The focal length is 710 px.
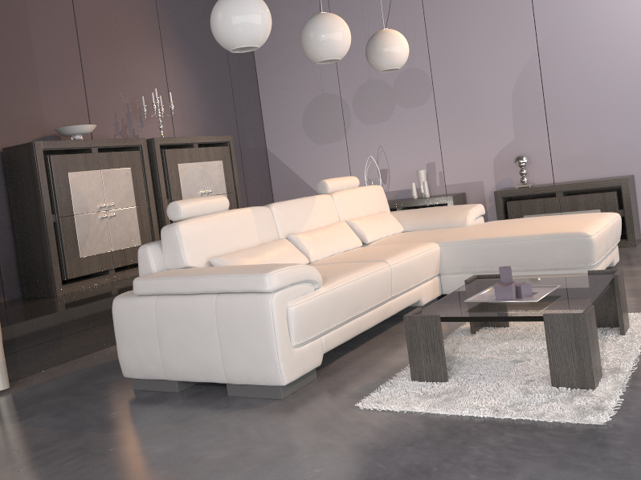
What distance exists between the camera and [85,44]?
5685mm

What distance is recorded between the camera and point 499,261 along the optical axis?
423cm

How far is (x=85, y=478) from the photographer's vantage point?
236 centimetres

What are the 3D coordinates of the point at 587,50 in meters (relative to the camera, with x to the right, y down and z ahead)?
(2.27, -1.62, 6.06)

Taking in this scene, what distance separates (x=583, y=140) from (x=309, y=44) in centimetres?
313

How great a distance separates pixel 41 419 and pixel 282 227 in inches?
65.9

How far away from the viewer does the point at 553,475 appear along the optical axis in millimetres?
1982

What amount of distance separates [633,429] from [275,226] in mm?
2314

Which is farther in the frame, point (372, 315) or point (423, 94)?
point (423, 94)

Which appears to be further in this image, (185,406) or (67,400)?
(67,400)

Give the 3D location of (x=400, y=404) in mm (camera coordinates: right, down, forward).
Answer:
(293, 603, 2669)

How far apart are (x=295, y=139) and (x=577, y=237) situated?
416 centimetres

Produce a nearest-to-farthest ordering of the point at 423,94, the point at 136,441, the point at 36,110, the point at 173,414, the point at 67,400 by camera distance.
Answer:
the point at 136,441
the point at 173,414
the point at 67,400
the point at 36,110
the point at 423,94

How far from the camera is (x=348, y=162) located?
7346 millimetres

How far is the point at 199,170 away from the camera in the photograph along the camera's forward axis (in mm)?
6192

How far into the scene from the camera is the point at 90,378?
3695mm

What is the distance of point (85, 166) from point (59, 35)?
118 centimetres

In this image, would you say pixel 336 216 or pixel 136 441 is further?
pixel 336 216

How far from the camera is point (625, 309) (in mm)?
3281

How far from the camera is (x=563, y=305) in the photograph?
2.78m

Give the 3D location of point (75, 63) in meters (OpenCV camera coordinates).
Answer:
(-1.97, -1.42, 5.59)

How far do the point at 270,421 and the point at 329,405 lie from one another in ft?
0.81

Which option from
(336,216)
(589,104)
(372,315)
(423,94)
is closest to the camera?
(372,315)
